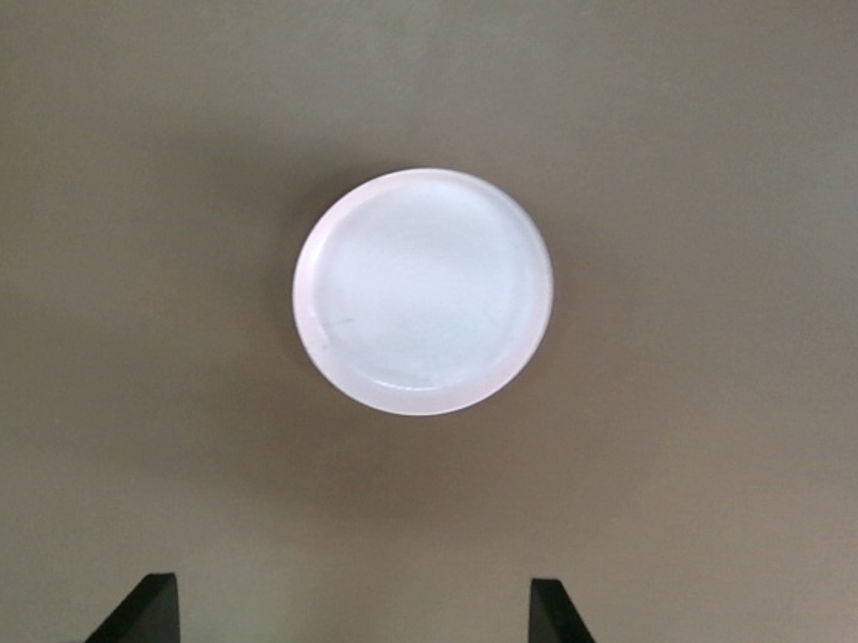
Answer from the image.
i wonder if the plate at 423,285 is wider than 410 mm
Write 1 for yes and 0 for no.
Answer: 0
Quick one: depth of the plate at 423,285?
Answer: 444 mm
